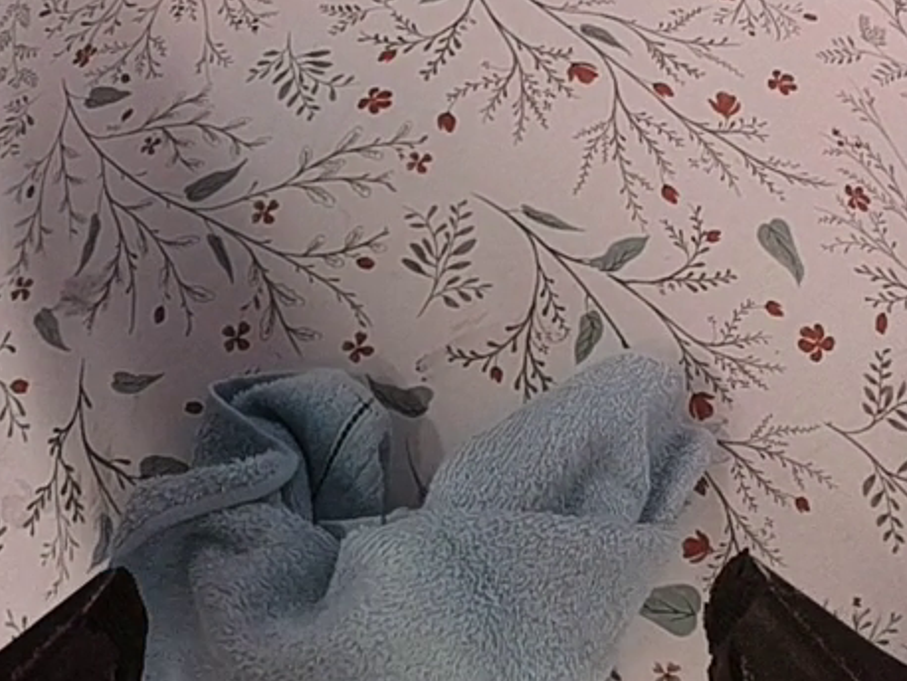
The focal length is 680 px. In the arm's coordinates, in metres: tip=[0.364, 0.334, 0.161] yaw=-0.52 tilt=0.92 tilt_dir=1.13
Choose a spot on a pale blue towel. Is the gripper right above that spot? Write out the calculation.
Pale blue towel: pixel (462, 620)
Where the gripper would land: (460, 599)
Gap right in the image ~ 0.000 m
Gap up in the image ~ -0.006 m
Image right, in the arm's axes = (cos(yaw), sin(yaw)) = (cos(-0.52), sin(-0.52)) = (0.868, -0.497)
Image up, in the arm's axes = (-sin(yaw), cos(yaw)) = (0.497, 0.868)
Move = gap right * image right + gap up * image up = 0.000 * (0.868, -0.497) + (-0.006) * (0.497, 0.868) = (-0.003, -0.005) m
Target = tip + move = (0.364, 0.334) + (-0.003, -0.005) = (0.361, 0.329) m
Length of the move = sqrt((-0.003)**2 + (-0.005)**2) = 0.006 m
Lined up (within 0.02 m)? 0.006 < 0.02, so yes
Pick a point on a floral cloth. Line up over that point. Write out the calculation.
Floral cloth: pixel (509, 99)
Where the gripper would land: (460, 599)
Gap right in the image ~ 0.029 m
Gap up in the image ~ 0.222 m
Image right, in the arm's axes = (cos(yaw), sin(yaw)) = (cos(-0.52), sin(-0.52)) = (0.868, -0.497)
Image up, in the arm's axes = (-sin(yaw), cos(yaw)) = (0.497, 0.868)
Move = gap right * image right + gap up * image up = 0.029 * (0.868, -0.497) + 0.222 * (0.497, 0.868) = (0.136, 0.178) m
Target = tip + move = (0.364, 0.334) + (0.136, 0.178) = (0.500, 0.512) m
Length of the move = sqrt(0.136**2 + 0.178**2) = 0.224 m
Lined up before moving (within 0.02 m)? 0.224 >= 0.02, so no
